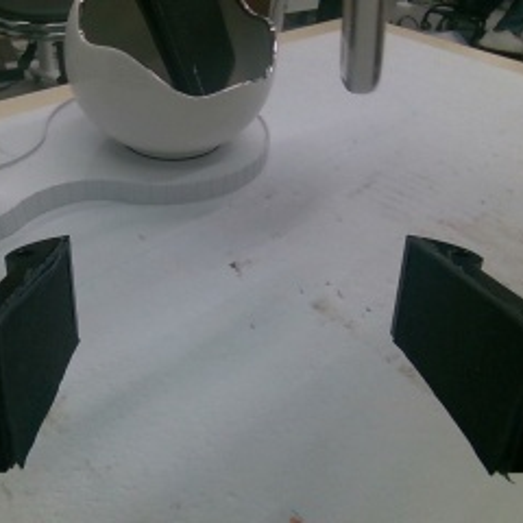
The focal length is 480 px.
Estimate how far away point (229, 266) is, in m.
0.264
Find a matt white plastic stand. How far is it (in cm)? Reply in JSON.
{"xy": [92, 184], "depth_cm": 30.1}
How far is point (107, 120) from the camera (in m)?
0.292
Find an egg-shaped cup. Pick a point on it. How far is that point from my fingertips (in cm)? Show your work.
Where the fingertips would meet: pixel (234, 292), depth ≈ 11.4 cm
Egg-shaped cup: pixel (168, 103), depth ≈ 26.7 cm
Forward = object depth − fingertip depth = 26.7 − 11.4 = 15.3 cm
Right of the fingertips ≈ -2.4 cm
Down from the fingertips ≈ -9.7 cm
Straight-line distance = √(forward² + right² + down²) = √(15.3² + (-2.4)² + (-9.7)²) = 18.3 cm
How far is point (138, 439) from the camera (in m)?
0.187
